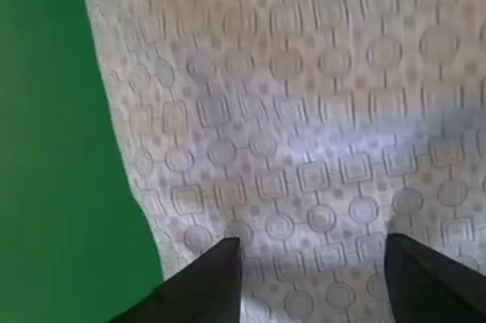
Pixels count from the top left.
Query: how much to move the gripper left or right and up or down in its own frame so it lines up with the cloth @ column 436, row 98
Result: Shift 0.029m right and 0.041m up.
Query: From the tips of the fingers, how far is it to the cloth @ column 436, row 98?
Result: Looks like 0.051m.
